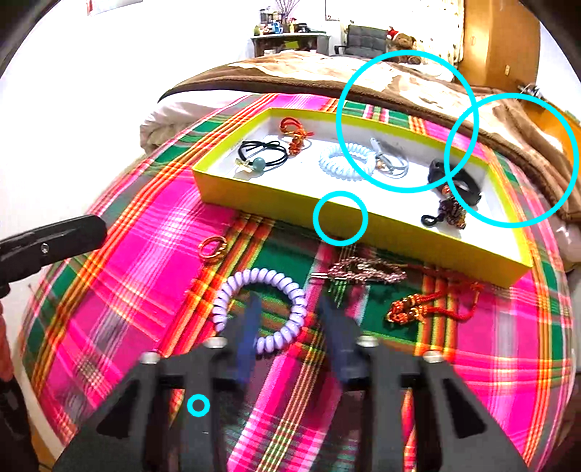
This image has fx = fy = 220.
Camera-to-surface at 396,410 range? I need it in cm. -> 4.4
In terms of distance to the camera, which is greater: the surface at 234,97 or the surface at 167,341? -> surface at 234,97
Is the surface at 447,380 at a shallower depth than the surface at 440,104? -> yes
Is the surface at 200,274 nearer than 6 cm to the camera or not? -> no
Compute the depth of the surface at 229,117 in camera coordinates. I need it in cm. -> 30.4
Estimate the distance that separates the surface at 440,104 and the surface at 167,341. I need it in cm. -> 105.7
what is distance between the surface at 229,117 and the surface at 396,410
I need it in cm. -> 37.9
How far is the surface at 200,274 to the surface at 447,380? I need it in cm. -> 14.7
